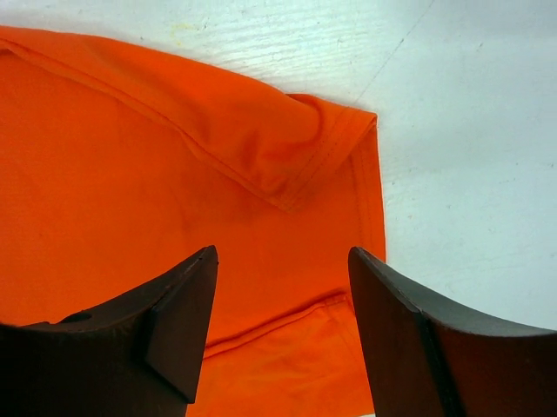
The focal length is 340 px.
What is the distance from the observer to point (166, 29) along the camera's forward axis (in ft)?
0.61

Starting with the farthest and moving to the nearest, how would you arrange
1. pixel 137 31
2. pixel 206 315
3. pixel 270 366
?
pixel 270 366 > pixel 137 31 > pixel 206 315

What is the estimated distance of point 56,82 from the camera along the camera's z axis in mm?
189

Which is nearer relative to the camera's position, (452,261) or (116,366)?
(116,366)

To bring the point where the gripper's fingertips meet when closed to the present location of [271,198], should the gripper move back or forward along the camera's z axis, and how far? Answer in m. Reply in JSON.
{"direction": "forward", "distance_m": 0.065}

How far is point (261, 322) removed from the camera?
25.1 centimetres

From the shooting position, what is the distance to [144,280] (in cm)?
23.3

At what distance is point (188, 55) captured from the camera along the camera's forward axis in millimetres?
191

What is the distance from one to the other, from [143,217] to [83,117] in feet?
0.22

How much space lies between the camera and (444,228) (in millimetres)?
239

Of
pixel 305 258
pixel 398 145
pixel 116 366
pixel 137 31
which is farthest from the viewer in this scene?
pixel 305 258

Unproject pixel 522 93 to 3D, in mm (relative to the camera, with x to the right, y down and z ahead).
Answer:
(149, -76, 213)

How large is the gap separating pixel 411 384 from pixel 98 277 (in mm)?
218

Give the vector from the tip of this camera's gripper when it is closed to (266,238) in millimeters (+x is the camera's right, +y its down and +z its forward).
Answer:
(-11, -1, 81)

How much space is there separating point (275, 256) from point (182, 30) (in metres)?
0.15

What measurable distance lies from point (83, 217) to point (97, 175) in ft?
0.10

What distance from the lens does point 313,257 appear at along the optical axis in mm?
238

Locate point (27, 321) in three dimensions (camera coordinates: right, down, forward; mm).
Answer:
(-180, 75, 236)

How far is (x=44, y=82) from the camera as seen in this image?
0.620 ft

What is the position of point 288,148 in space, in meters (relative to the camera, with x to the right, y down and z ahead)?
(0.002, -0.037, 0.197)

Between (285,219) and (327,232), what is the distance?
3.1 centimetres

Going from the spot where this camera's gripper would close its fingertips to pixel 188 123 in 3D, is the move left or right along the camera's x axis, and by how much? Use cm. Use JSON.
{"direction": "left", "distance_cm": 5.1}

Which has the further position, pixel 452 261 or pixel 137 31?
pixel 452 261

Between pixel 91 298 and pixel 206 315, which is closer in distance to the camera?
pixel 206 315

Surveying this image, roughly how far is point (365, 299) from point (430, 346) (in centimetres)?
5.4

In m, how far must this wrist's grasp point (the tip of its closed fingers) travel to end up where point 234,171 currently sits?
0.07

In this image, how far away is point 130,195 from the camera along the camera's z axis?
213 millimetres
